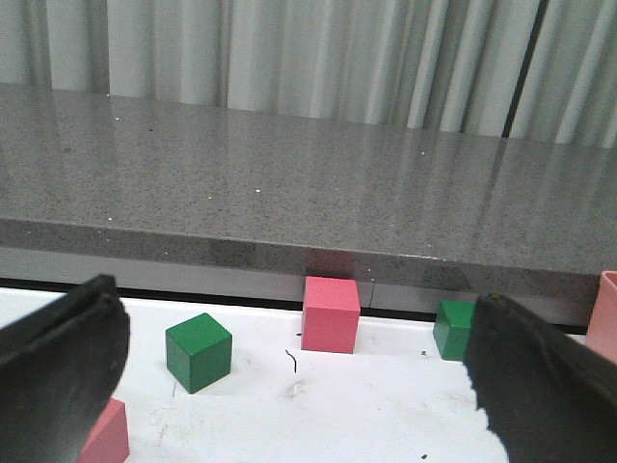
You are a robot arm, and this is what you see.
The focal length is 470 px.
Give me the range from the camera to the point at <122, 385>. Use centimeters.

46.6 cm

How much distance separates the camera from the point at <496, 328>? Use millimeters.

89 mm

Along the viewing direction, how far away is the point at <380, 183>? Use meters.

0.772 m

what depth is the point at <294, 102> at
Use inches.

45.4 in

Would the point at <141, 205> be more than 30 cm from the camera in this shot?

yep

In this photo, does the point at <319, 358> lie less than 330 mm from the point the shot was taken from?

nope

